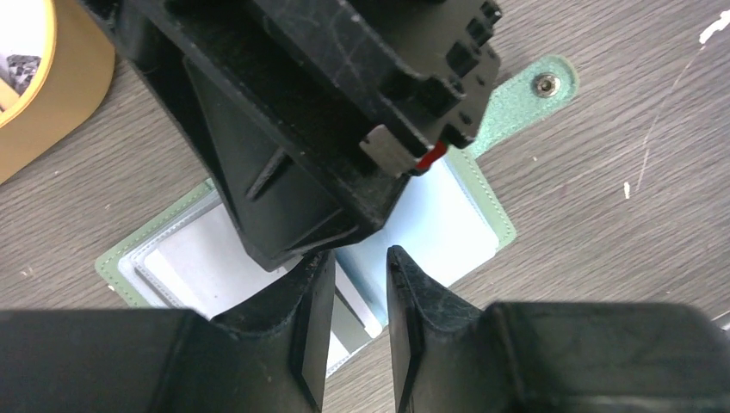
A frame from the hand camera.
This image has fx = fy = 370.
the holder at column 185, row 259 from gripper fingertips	6.8 cm
